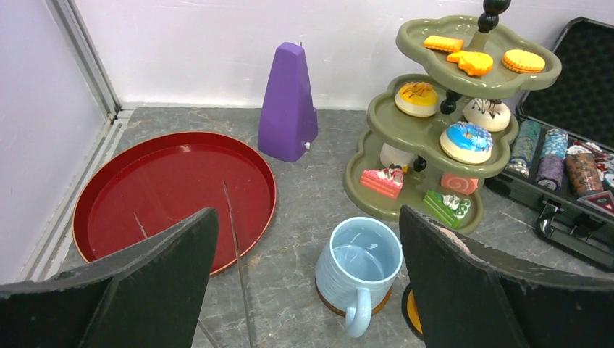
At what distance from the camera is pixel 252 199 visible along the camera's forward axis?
0.528 m

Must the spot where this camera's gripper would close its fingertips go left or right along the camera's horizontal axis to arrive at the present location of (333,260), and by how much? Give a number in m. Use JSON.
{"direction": "right", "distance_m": 0.027}

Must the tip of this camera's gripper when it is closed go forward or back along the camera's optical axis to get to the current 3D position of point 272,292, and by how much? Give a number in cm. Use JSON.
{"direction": "forward", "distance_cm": 28.0}

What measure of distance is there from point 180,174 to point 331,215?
0.277 metres

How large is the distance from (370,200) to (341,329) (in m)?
0.214

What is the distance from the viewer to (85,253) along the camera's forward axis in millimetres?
421

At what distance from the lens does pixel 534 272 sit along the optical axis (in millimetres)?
74

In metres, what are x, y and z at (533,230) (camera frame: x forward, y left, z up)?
(0.535, -0.382, -0.095)

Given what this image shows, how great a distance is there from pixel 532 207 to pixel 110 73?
0.866 meters

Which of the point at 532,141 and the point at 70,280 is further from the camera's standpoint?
the point at 532,141

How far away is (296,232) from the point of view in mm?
496

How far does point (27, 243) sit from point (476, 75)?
68.2 centimetres

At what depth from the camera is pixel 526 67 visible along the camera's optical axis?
1.242ft

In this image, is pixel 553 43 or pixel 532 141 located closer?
pixel 532 141

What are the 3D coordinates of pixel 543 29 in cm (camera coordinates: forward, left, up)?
(64.2, -48.0, 30.2)

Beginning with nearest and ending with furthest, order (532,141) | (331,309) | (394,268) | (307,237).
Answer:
(394,268) → (331,309) → (307,237) → (532,141)

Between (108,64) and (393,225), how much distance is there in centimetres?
64.3

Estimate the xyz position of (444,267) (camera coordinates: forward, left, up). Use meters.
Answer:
(0.099, -0.042, -0.029)

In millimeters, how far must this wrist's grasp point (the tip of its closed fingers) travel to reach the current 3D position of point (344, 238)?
298

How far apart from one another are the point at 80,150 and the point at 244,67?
14.27 inches

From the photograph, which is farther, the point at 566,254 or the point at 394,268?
the point at 566,254

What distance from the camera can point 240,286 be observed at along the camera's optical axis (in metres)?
0.431

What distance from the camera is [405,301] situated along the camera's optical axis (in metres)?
0.434

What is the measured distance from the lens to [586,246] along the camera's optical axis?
493 mm

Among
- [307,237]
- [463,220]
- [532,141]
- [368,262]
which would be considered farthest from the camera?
[532,141]

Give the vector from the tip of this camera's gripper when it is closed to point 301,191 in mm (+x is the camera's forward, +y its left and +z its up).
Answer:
(403, 16, -9)

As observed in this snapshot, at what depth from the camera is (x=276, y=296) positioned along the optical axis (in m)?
0.427
